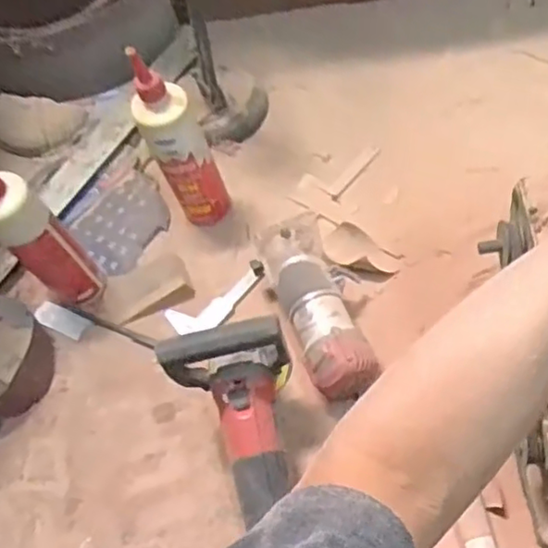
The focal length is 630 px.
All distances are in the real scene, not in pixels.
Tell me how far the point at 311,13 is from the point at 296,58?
0.361 ft

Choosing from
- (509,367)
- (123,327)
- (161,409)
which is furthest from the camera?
(123,327)

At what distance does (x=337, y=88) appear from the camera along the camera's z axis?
1.002 meters

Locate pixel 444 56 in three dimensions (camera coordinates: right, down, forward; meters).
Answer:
(0.258, -0.309, 0.988)

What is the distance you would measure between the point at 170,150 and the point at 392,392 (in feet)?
1.898

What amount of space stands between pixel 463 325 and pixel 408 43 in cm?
79.6

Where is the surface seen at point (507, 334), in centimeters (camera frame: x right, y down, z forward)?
(11.8, 3.0, 30.7)

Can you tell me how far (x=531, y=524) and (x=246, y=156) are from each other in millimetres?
642

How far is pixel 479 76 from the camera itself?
0.952 metres

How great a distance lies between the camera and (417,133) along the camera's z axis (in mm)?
937

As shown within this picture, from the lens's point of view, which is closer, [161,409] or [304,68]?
[161,409]

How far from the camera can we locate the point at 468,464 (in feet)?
0.967

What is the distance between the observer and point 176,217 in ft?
3.136

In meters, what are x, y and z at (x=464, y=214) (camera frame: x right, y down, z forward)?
(0.260, -0.079, 0.865)

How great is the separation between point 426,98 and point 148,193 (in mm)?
414

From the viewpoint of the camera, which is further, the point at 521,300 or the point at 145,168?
the point at 145,168

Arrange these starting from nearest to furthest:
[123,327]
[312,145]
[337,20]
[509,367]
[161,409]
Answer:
1. [509,367]
2. [161,409]
3. [123,327]
4. [312,145]
5. [337,20]

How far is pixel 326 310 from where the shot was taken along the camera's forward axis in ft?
2.452

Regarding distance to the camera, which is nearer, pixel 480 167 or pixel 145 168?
pixel 480 167

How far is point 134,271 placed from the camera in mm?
918

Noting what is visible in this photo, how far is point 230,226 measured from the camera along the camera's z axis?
933 mm

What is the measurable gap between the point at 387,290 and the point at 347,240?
0.294ft

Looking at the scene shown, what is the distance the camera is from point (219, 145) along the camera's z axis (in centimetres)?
98.8
